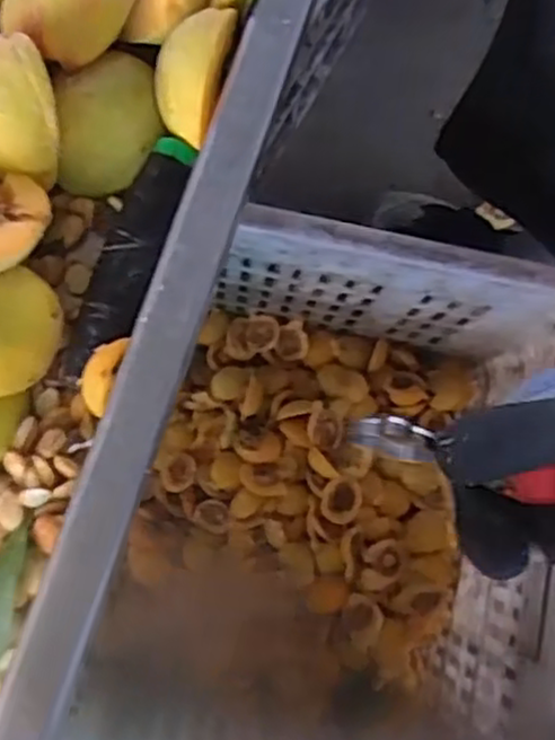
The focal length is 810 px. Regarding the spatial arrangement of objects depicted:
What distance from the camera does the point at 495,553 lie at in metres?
0.303

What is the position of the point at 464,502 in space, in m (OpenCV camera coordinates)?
(0.068, 0.049, 0.311)

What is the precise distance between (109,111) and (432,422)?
45.5 cm

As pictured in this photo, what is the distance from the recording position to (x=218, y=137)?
30.3 cm

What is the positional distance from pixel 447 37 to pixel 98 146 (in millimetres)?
647

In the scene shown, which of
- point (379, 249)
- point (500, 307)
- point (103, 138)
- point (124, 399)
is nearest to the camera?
point (124, 399)

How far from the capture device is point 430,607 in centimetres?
67.1

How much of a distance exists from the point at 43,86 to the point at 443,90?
61.1 cm

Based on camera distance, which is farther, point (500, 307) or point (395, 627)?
point (395, 627)

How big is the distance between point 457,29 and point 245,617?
2.073 ft

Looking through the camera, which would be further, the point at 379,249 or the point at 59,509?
the point at 379,249

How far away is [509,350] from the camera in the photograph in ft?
2.073

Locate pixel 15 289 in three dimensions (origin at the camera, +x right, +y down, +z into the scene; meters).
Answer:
(-0.104, -0.032, 0.310)

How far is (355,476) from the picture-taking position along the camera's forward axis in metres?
0.679

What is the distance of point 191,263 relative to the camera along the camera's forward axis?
298 mm

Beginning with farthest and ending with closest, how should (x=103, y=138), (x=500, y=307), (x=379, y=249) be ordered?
1. (x=500, y=307)
2. (x=379, y=249)
3. (x=103, y=138)

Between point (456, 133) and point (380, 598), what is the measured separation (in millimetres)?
369

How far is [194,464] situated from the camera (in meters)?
0.703

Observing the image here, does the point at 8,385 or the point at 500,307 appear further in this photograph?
the point at 500,307

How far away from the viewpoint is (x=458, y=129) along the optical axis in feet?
1.956

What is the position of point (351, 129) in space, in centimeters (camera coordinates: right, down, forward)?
(7.4, -24.7, 82.6)

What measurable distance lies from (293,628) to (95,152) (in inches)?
19.35

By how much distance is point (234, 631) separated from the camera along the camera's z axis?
2.269ft
